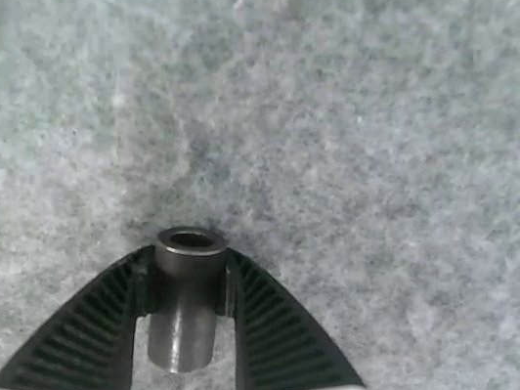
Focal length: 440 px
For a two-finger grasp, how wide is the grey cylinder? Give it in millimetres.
15 mm
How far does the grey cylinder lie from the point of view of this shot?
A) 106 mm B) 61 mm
A
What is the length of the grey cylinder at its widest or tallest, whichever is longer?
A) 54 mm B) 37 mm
B
